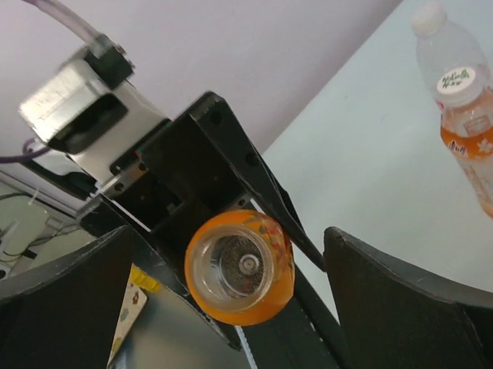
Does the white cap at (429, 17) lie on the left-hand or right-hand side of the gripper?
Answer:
right
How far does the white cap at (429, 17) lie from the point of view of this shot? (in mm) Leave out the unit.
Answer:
340
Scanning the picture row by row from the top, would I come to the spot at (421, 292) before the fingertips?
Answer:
no
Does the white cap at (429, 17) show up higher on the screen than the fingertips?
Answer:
yes
